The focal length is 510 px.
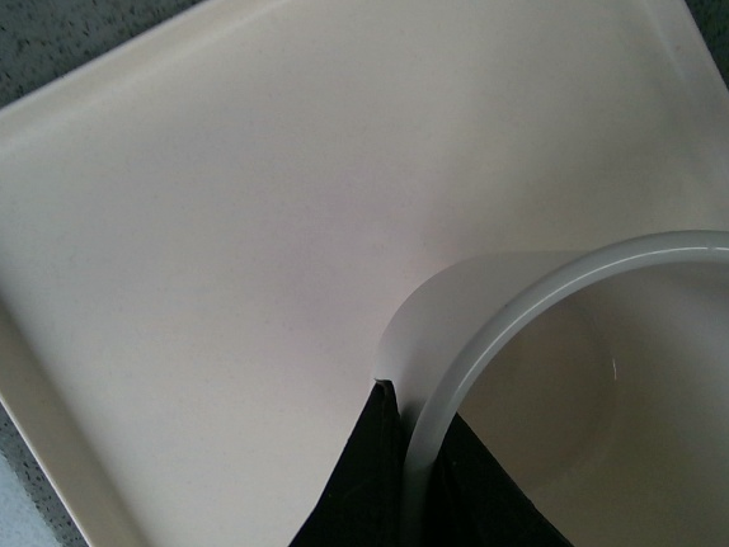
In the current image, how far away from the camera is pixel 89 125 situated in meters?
0.20

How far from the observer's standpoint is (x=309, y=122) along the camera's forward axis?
20.6 centimetres

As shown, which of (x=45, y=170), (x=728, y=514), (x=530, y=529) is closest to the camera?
(x=530, y=529)

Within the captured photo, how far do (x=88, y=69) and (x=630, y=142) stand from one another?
0.725 feet

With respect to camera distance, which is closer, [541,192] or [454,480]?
[454,480]

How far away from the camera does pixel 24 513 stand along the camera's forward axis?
0.638ft

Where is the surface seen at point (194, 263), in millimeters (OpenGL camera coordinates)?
(-68, 4, -202)

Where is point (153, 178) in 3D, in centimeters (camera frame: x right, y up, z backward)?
(-8.4, 3.8, -20.2)

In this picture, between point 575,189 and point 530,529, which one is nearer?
point 530,529

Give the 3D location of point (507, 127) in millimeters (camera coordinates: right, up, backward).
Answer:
(59, 60, -212)

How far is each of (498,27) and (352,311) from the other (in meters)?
0.13

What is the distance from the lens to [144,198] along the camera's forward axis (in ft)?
0.66

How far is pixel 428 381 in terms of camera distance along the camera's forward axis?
8.2 cm

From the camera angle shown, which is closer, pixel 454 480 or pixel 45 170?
pixel 454 480

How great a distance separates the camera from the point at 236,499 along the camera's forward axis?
0.658 feet

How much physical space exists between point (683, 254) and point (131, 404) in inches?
7.69

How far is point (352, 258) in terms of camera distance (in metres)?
0.21

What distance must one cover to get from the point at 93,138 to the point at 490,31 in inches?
6.57

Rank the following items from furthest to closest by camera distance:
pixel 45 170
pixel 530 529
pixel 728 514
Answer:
pixel 45 170, pixel 728 514, pixel 530 529

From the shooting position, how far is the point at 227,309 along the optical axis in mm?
202

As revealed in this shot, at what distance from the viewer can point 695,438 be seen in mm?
133

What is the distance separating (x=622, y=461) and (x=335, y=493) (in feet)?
0.40

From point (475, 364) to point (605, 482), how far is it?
0.11 m
